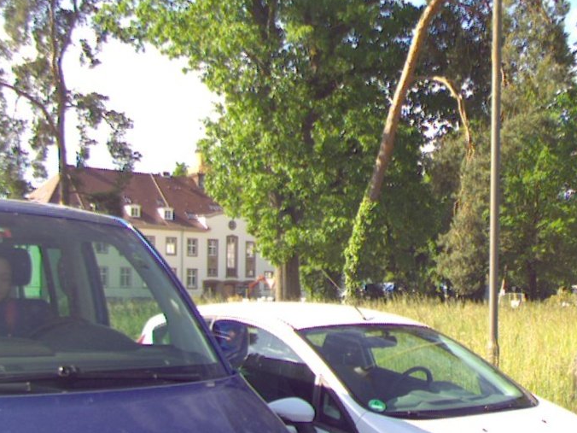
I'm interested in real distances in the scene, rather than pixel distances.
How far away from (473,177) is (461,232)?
199 cm

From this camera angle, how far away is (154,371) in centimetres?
285

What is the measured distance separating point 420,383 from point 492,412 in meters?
1.05

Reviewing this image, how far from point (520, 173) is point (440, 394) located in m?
59.6

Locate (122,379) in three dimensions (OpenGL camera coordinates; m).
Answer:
(-0.53, -0.51, -2.75)

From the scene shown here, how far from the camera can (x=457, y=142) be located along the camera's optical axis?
3175cm

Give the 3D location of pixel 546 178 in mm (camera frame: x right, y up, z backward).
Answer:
(20108, 2774, -64835)

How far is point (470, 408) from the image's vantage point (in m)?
4.30

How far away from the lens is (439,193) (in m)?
32.8

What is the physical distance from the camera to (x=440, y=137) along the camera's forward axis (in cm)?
3255

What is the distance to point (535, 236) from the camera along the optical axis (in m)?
63.6

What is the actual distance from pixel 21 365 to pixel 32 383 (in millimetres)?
151

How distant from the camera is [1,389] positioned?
246cm

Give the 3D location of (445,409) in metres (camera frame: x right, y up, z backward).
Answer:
(0.79, -0.92, -4.10)

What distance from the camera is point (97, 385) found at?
2645 millimetres

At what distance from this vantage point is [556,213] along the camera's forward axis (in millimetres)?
64312
